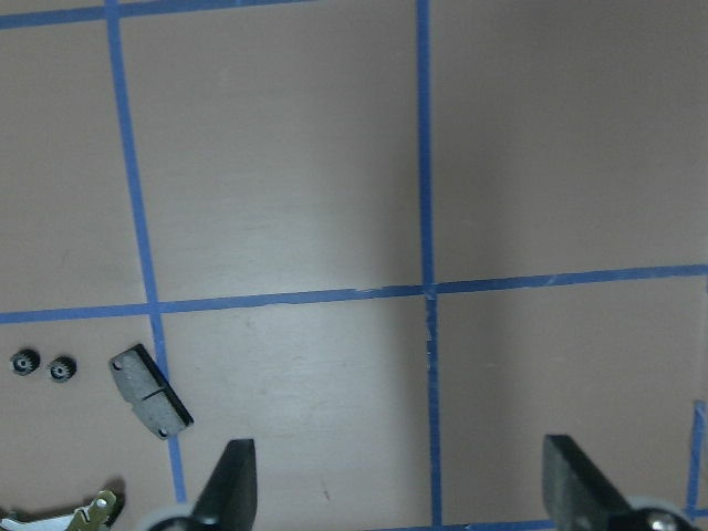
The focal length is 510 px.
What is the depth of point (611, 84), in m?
0.41
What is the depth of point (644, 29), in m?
0.40
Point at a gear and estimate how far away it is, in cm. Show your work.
Location: (25, 362)
Opposite edges: (12, 370), (38, 353)
Size in pixels = √((38 − 12)² + (370 − 353)²) = 31 px
Real size ≈ 2.7 cm
Depth = focal length × real size ÷ size in pixels = 510 × 2.7 ÷ 31 = 44.4 cm
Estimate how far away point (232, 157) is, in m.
0.42
